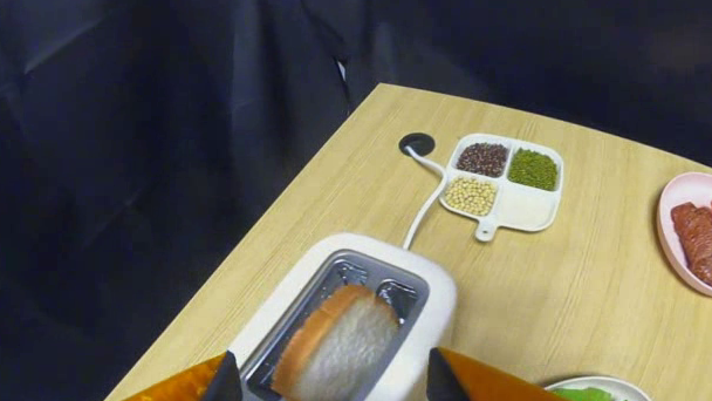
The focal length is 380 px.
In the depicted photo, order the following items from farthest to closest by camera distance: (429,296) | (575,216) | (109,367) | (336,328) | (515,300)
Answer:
(109,367)
(575,216)
(515,300)
(429,296)
(336,328)

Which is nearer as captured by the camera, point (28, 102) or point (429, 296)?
point (429, 296)

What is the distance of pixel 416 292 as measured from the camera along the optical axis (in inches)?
9.88

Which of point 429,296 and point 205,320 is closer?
point 429,296

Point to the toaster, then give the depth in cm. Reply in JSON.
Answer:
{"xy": [337, 351], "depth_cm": 19.0}

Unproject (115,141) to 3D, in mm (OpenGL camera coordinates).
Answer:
(-470, 135, -641)

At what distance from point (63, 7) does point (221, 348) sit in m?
0.683

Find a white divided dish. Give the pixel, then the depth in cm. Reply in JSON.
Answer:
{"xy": [508, 184], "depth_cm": 48.1}

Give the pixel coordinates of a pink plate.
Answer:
[711,233]

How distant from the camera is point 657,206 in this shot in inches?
16.37

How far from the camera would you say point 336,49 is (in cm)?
91.5

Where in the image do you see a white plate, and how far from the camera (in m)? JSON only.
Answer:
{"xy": [629, 387], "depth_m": 0.257}

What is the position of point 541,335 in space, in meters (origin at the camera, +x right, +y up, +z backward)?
(0.199, -0.163, -0.352)

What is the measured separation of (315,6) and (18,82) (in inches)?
26.76

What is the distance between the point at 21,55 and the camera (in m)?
0.411

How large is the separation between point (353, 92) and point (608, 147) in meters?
0.691

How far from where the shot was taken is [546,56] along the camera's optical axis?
2.013 ft

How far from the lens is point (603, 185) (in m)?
0.463

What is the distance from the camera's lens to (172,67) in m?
0.696

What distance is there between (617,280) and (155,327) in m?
0.973

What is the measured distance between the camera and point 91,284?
2.196 feet

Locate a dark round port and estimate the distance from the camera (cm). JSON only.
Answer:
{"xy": [416, 144], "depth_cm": 59.9}
